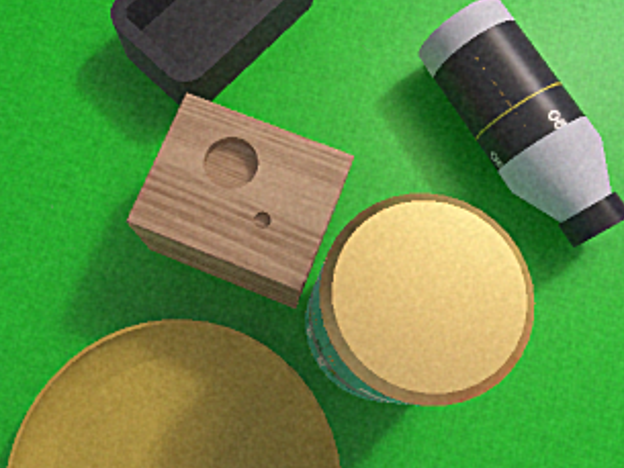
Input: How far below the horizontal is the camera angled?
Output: Approximately 77 deg
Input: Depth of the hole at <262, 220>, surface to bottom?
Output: Approximately 0.4cm
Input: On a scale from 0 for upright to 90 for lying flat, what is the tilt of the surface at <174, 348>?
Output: Approximately 63 deg
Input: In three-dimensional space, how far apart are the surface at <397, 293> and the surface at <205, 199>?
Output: Approximately 9.8cm
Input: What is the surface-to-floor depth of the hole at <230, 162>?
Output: Approximately 0.7cm
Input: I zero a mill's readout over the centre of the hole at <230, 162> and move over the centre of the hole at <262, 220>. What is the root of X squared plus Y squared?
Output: Approximately 2.9cm
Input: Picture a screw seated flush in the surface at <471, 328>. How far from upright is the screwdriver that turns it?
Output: Approximately 0 deg
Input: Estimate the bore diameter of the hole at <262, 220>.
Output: Approximately 0.7cm
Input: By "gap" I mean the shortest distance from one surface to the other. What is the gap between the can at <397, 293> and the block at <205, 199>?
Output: Approximately 0.4cm
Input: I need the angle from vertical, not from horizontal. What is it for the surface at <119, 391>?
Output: Approximately 90 deg
